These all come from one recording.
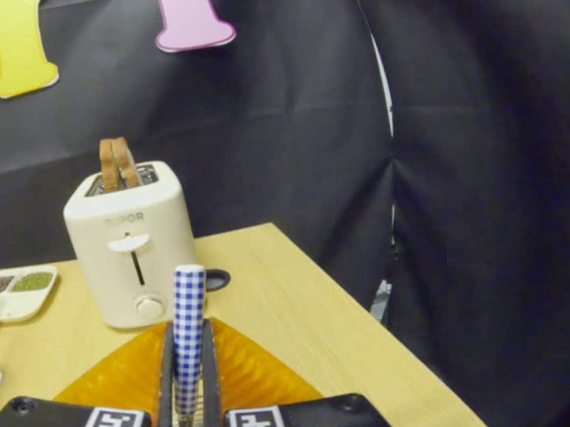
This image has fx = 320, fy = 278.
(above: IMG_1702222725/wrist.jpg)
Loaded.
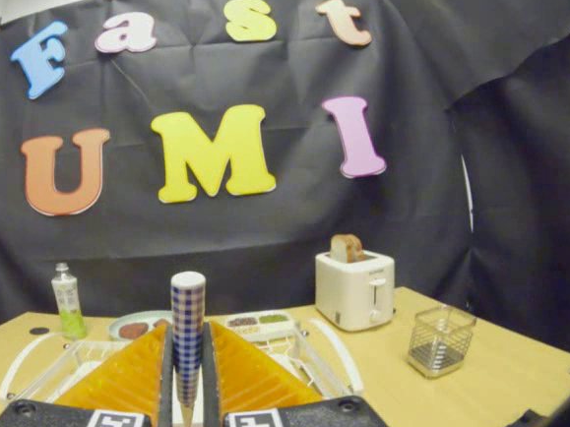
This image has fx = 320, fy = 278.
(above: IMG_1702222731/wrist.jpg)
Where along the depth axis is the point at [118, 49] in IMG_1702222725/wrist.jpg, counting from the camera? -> 46.8 cm.
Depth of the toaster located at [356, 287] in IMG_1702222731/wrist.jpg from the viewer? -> 62.6 cm.
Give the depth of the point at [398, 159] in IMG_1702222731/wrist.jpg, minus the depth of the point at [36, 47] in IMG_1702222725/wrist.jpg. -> 64.0 cm.
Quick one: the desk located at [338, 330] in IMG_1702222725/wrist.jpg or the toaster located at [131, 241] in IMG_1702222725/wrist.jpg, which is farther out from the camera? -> The desk.
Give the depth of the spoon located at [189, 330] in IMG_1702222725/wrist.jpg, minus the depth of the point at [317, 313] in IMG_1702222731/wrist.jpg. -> -66.3 cm.
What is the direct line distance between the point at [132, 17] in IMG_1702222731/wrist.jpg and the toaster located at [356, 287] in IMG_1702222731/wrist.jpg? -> 123.0 cm.
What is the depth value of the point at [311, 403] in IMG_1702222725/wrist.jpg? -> 7.0 cm.
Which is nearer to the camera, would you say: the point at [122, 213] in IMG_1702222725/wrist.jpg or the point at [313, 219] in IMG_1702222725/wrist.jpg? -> The point at [122, 213] in IMG_1702222725/wrist.jpg.
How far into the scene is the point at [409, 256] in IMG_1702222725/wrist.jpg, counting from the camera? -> 77.0 cm.
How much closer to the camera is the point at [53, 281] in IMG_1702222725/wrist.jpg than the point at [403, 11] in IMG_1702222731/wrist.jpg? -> 65.6 cm.
